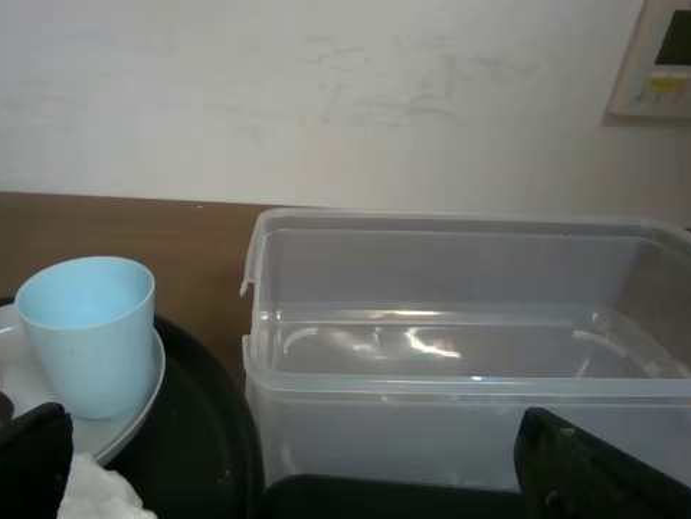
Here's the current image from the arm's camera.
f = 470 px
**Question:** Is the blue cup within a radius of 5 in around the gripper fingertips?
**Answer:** no

